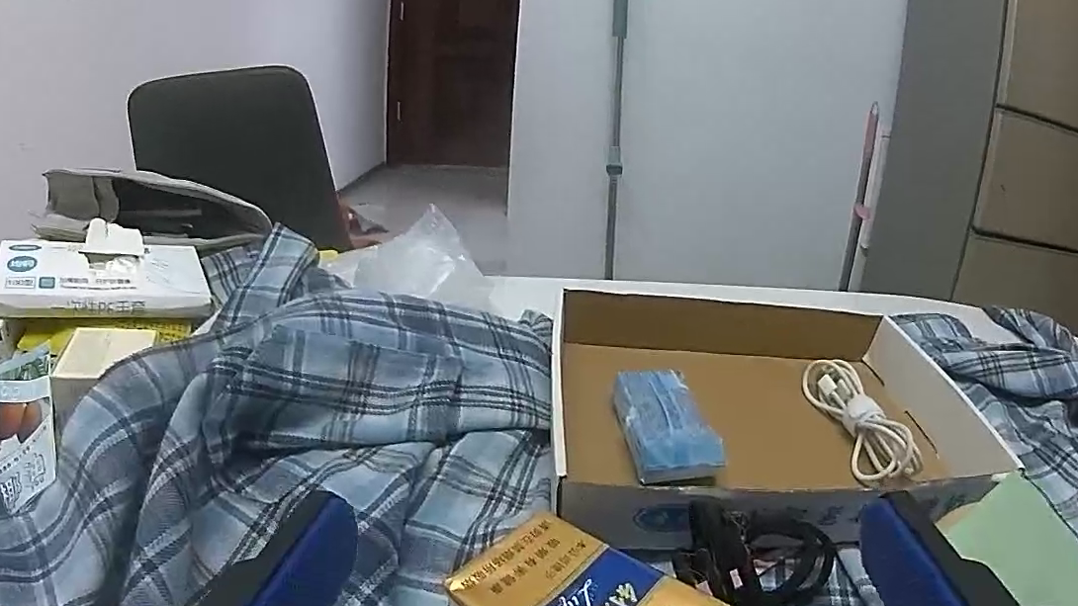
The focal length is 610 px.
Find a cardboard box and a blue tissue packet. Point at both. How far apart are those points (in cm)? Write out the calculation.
Cardboard box: pixel (740, 359), depth ≈ 40.7 cm
Blue tissue packet: pixel (669, 435), depth ≈ 28.1 cm
Offset in the image plane ≈ 6.7 cm
Depth offset = 40.7 - 28.1 = 12.6 cm
Straight-line distance = sqrt(offset in the image plane^2 + depth offset^2) = sqrt(6.7^2 + 12.6^2) = 14.3 cm
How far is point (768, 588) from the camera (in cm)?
23.6
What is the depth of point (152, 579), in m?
0.148
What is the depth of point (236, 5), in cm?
182.6
